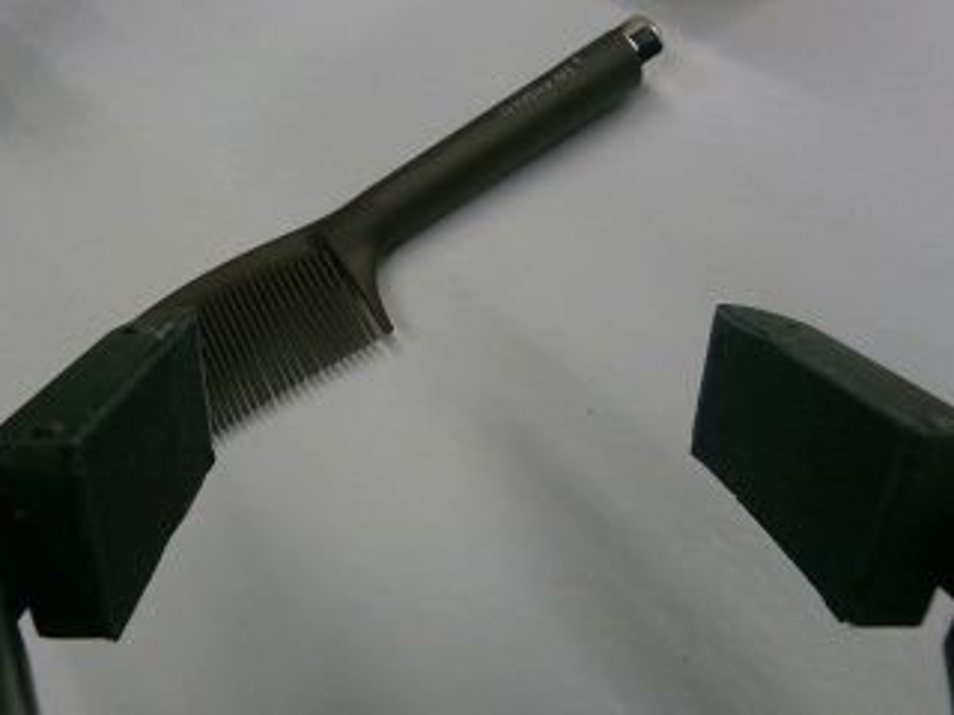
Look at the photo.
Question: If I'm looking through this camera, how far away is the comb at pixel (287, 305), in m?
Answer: 0.191 m.

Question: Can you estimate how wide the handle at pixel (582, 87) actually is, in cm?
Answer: 1.7 cm.

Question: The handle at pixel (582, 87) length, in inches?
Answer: 4.5 in.

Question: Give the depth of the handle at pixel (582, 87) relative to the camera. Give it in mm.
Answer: 189 mm.

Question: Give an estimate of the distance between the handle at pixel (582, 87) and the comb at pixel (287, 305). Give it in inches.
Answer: 4.2 in.

